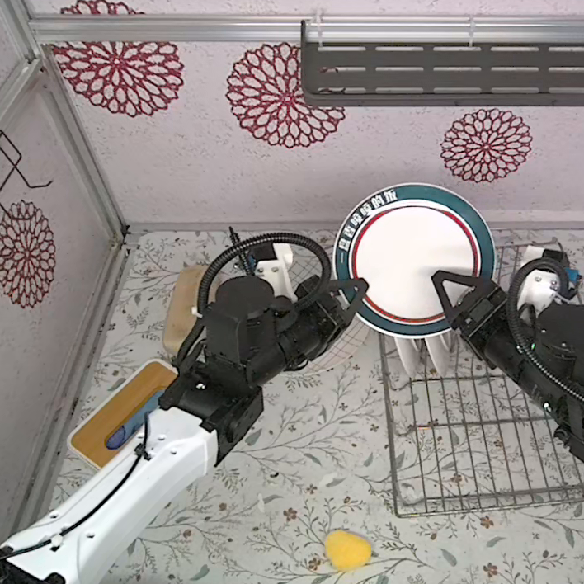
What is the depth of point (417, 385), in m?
1.004
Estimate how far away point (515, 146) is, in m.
1.150
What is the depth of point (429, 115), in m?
1.096
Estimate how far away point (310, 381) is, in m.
1.012
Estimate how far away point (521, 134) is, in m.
1.128
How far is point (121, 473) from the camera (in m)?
0.498
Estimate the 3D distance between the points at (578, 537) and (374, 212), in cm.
53.5
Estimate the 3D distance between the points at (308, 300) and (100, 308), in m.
0.643
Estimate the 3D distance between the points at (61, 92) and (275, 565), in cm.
81.7
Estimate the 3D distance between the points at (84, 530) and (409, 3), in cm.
81.2
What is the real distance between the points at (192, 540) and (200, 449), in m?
0.386
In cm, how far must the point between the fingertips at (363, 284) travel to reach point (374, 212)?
9.3
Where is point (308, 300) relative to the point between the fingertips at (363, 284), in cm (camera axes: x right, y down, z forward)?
-5.9, 1.9, -8.7
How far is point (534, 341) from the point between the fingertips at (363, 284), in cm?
25.9
